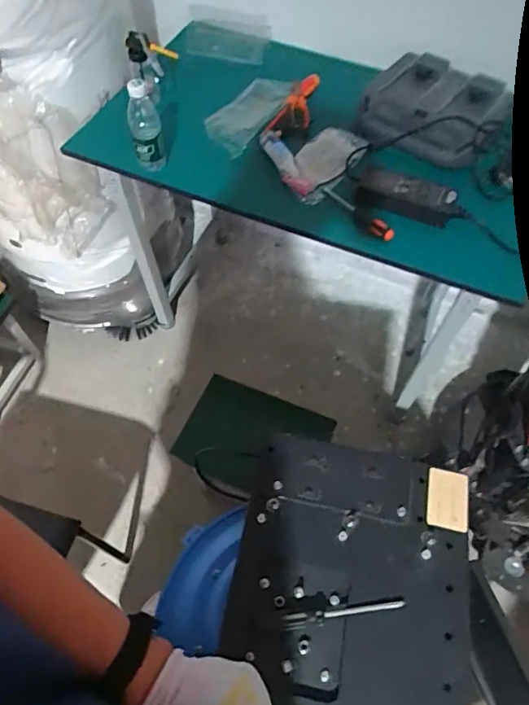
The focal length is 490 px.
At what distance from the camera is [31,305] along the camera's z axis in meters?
1.58

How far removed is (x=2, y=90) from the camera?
1.13 metres

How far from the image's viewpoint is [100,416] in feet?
5.06

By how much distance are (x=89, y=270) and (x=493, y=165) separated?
1.12 meters

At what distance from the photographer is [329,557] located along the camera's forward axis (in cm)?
48.6

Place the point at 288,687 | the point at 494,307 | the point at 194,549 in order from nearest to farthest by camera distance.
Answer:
the point at 288,687 < the point at 194,549 < the point at 494,307

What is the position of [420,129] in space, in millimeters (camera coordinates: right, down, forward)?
(328, -468, 1034)

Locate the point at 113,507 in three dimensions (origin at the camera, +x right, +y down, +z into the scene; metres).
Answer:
(-0.432, 0.444, 1.408)

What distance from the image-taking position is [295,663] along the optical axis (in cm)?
44.1

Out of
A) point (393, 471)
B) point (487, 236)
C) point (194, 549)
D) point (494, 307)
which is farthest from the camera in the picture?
point (494, 307)

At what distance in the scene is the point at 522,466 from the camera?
1.05 meters

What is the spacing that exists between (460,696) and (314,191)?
862 millimetres

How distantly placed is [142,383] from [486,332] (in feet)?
3.91

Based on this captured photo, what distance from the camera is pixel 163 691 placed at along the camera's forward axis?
388 millimetres

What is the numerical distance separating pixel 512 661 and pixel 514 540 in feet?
1.95

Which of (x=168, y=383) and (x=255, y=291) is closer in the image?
(x=168, y=383)

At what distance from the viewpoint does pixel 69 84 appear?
1116 millimetres

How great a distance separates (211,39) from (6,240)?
79.0 cm

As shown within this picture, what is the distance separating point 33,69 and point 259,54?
582 millimetres

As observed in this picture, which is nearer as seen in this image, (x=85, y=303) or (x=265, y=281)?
(x=85, y=303)

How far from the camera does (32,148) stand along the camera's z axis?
1.17m

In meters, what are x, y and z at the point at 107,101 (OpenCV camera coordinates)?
(-0.373, -0.598, 1.171)

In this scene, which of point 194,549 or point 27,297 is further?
point 27,297
